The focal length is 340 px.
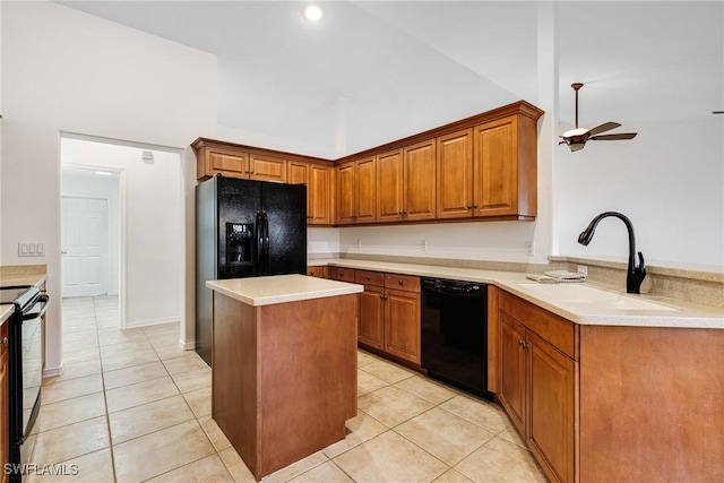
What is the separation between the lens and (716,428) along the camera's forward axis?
123 centimetres

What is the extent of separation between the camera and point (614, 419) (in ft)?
4.33

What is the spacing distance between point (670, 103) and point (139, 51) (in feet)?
20.7

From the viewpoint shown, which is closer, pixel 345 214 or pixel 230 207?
pixel 230 207

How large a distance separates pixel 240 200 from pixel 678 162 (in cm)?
579

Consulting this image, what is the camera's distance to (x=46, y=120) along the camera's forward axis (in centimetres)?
289

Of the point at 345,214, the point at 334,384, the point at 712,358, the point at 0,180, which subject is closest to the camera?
the point at 712,358

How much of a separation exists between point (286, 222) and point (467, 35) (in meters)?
2.46

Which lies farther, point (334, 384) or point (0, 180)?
point (0, 180)

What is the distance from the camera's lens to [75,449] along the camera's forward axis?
1.92m

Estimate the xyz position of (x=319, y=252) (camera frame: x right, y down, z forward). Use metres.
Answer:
(-0.61, 0.16, 4.85)

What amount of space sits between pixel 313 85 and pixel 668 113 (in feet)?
16.0

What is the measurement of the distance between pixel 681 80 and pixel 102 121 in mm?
6155

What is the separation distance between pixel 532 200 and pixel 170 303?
478 cm

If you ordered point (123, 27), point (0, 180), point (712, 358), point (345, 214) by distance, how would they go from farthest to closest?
point (345, 214) → point (123, 27) → point (0, 180) → point (712, 358)

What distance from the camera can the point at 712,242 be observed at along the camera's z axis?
14.9 feet

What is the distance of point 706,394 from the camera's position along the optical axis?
1.23 m

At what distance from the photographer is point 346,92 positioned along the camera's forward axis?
4520 mm

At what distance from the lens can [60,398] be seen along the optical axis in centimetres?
252

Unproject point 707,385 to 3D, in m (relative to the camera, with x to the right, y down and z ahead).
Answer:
(1.26, 0.52, 1.23)

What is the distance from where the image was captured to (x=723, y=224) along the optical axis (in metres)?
4.47

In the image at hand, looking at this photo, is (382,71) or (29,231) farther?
(382,71)

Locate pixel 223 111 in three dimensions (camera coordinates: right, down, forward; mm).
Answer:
(-2082, -1955, 5102)
